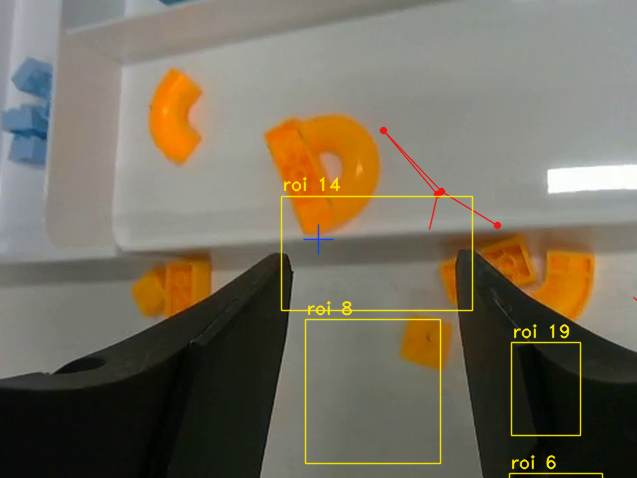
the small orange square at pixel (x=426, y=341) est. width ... 0.017 m.
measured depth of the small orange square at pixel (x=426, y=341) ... 0.190 m.
